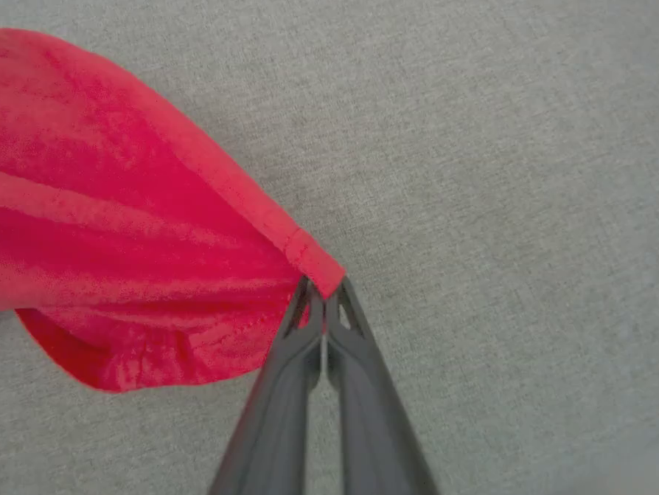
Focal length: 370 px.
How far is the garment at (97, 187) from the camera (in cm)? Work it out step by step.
Physical span: about 13.2 cm
Edges: (96, 55), (99, 389)
Span in pixels = sqrt((99 - 96)^2 + (389 - 55)^2) = 334 px
Distance from the camera = focal length * physical span / span in pixels = 370 * 13.2 / 334 = 14.6 cm
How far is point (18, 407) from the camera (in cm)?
14.1
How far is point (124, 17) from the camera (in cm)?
20.1
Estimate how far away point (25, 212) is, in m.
0.136
